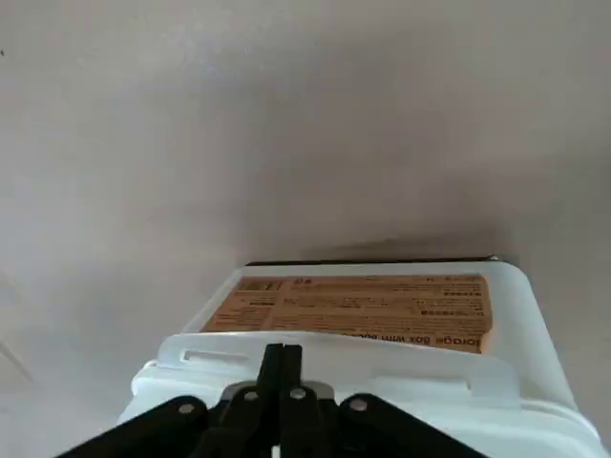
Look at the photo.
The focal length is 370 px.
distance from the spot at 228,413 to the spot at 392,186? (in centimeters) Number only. 15.7
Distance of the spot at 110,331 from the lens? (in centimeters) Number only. 40.6
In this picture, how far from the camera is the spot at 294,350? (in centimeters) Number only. 13.9
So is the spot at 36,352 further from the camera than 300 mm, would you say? Yes
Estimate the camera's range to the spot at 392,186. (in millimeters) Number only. 216
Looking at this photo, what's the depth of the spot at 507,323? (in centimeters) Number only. 16.9
